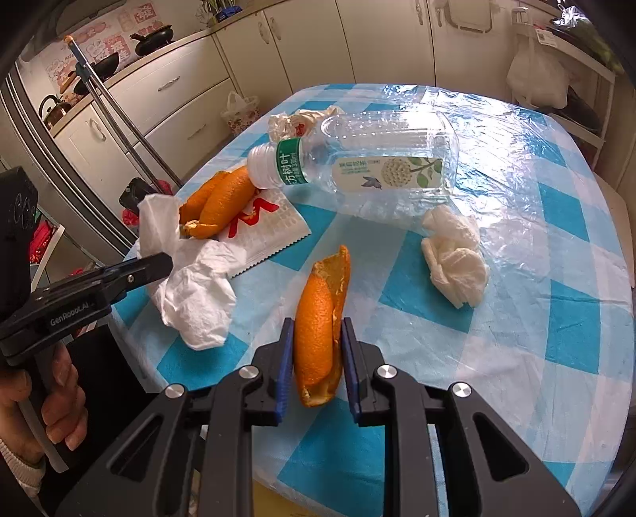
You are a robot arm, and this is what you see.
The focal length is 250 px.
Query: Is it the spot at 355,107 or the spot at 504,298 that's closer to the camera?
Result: the spot at 504,298
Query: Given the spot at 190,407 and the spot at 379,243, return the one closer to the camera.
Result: the spot at 190,407
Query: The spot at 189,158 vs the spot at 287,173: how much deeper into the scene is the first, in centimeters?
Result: 90.7 cm
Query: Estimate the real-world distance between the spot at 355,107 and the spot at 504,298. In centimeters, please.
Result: 29.8 cm
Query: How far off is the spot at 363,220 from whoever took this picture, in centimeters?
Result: 17.0 cm
